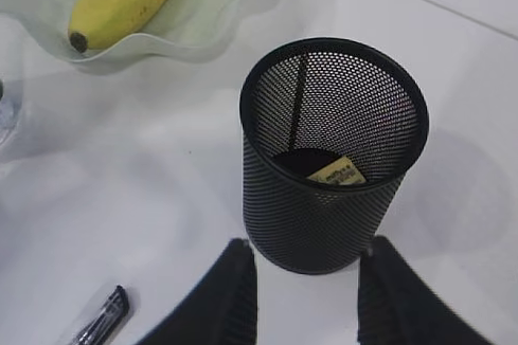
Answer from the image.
depth to the pale yellow eraser @ x=338, y=174: 12.1 inches
the pale yellow eraser @ x=338, y=174 left-right relation to gripper: right
